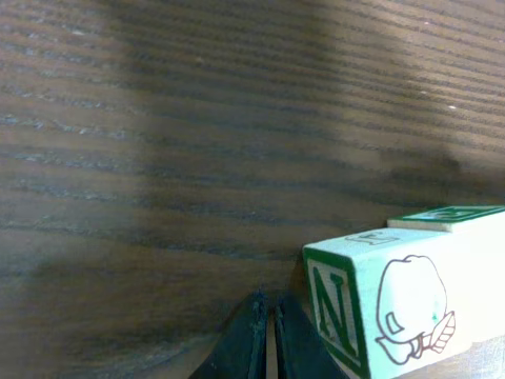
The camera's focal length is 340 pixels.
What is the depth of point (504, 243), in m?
0.09
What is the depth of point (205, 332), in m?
0.09
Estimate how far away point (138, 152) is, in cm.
9.0
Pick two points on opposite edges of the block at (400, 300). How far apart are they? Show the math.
True size ≈ 3.9 cm
Endpoints: (314, 315), (467, 289)
Apparent size = √((467 − 314)² + (315 − 289)²) = 155 px
